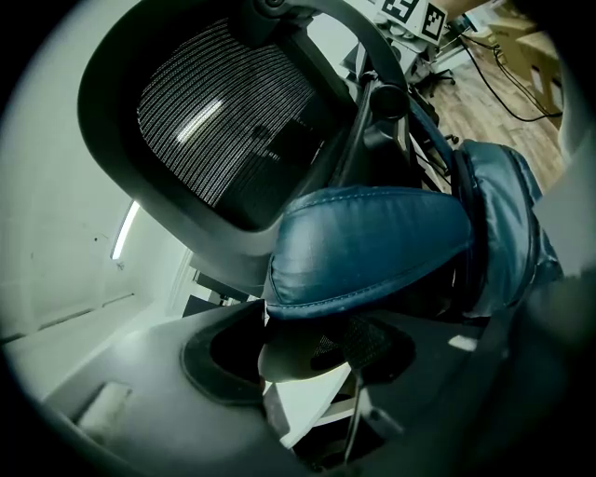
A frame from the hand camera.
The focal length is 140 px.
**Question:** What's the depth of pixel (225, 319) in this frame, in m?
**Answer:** Pixel (225, 319) sits about 0.057 m away.

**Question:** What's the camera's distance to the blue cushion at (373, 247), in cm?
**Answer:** 6.7 cm, roughly.

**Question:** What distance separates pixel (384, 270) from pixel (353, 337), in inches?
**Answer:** It comes to 1.7 in.

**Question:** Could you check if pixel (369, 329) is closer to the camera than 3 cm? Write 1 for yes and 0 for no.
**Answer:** 0

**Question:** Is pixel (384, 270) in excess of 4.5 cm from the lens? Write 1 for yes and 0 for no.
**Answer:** 1

